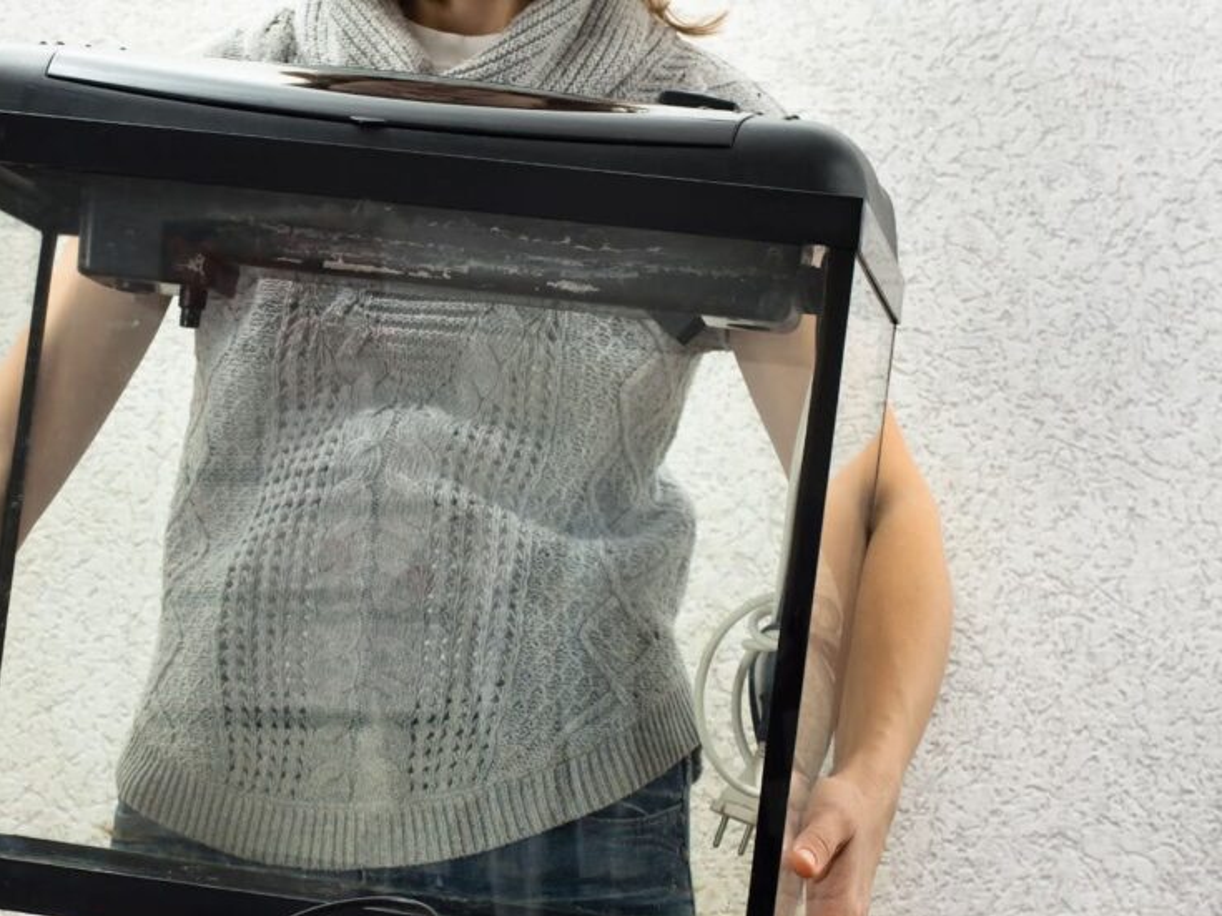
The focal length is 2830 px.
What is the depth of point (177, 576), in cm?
150.8
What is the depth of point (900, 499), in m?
1.691
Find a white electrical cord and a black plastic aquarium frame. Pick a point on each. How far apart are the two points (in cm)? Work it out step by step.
White electrical cord: at (744, 665), depth ≈ 145.8 cm
Black plastic aquarium frame: at (356, 180), depth ≈ 149.4 cm
Offset in the image plane ≈ 32.4 cm
Depth offset = 149.4 - 145.8 = 3.6 cm
Straight-line distance = sqrt(offset in the image plane^2 + depth offset^2) = sqrt(32.4^2 + 3.6^2) = 32.6 cm
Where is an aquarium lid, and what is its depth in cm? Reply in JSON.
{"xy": [398, 98], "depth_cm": 151.4}
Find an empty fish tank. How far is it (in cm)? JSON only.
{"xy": [356, 514], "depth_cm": 150.6}
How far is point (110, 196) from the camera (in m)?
1.525
